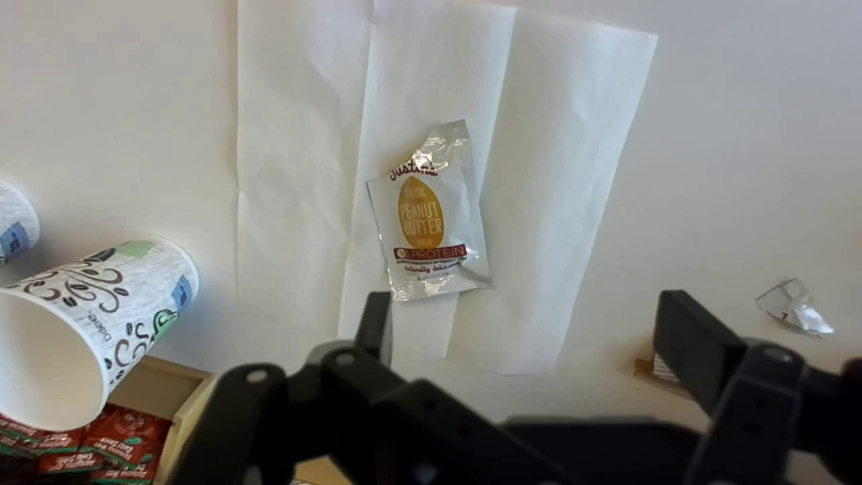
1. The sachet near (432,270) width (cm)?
7.1
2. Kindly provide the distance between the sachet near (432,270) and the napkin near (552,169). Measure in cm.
10.0
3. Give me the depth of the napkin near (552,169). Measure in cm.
30.1
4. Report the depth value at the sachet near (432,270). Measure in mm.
327
